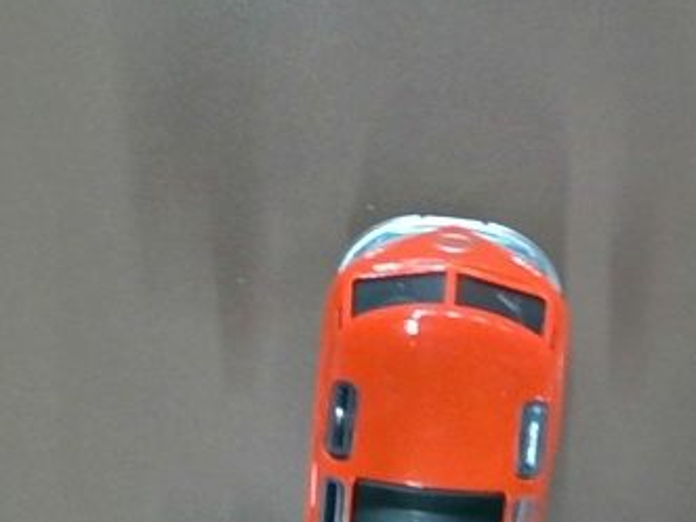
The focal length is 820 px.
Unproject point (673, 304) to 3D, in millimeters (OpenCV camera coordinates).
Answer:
(77, 10, 185)

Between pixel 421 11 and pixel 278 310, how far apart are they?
7.6 centimetres

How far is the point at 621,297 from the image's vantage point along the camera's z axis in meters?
0.186

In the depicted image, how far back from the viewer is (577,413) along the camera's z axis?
19.1 centimetres

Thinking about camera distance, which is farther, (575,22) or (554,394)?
(575,22)

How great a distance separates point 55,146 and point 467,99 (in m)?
0.096

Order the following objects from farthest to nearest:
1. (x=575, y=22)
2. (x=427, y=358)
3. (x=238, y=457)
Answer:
(x=238, y=457) > (x=575, y=22) > (x=427, y=358)

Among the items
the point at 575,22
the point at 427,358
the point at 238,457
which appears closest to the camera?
the point at 427,358

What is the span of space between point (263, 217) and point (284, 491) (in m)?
0.067

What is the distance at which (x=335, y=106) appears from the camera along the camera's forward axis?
0.614ft

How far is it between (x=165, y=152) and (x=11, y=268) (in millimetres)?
47

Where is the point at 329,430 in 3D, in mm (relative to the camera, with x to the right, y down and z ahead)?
(-3, 31, 152)

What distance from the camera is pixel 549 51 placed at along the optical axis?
0.590ft

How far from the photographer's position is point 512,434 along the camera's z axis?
14.4cm

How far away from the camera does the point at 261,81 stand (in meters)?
0.188

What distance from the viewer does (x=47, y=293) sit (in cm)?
20.1

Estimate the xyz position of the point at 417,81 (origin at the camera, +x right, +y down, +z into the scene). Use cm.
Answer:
(1.6, -4.1, 18.4)

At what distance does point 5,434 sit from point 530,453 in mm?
133

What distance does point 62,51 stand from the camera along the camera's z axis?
0.192 metres

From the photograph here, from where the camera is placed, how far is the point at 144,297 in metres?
0.199

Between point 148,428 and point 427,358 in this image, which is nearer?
point 427,358

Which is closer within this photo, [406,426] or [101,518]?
[406,426]

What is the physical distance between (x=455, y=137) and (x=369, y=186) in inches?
0.89
